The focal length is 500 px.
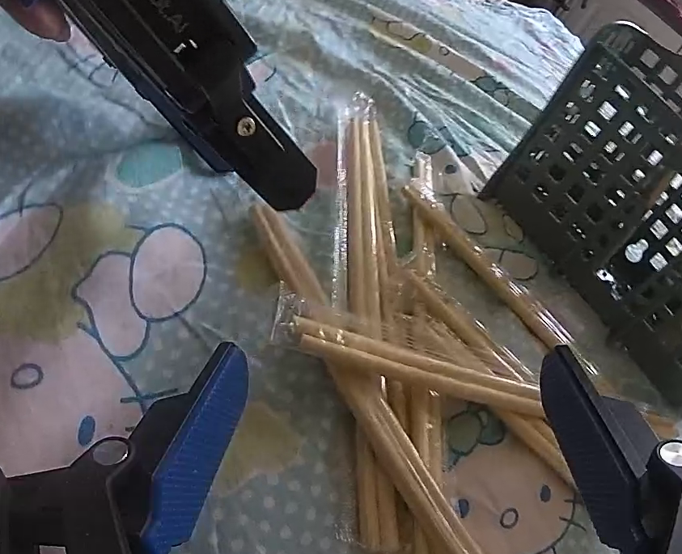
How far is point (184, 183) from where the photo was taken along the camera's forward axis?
179 mm

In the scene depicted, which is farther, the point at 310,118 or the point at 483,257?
the point at 310,118

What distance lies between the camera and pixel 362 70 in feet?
0.90

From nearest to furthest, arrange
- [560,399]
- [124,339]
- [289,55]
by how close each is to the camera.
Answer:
[560,399] < [124,339] < [289,55]

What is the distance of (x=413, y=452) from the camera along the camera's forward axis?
13.8 centimetres

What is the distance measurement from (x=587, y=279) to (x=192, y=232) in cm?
19.2

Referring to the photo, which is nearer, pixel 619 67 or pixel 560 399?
pixel 560 399

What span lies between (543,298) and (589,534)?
0.376 ft

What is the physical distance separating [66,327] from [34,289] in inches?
0.65

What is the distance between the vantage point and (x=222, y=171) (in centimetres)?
18.9

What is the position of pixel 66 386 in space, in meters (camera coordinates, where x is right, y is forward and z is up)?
(-0.074, 0.117, -0.031)

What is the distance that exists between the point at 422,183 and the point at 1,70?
207 mm

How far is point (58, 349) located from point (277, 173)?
0.08 metres

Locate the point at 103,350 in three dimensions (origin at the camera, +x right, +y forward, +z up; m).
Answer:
(-0.067, 0.128, -0.022)

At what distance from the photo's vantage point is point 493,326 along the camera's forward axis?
7.76 inches

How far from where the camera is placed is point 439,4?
45.5cm

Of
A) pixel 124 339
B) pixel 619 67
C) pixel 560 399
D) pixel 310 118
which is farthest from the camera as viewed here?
pixel 310 118

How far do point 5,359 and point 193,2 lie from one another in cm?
10.2

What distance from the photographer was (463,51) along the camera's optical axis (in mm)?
390

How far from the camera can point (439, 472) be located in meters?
0.14

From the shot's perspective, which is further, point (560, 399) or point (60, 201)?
point (60, 201)

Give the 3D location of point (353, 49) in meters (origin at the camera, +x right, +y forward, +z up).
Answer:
(0.006, 0.310, 0.152)

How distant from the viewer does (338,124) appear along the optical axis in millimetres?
240
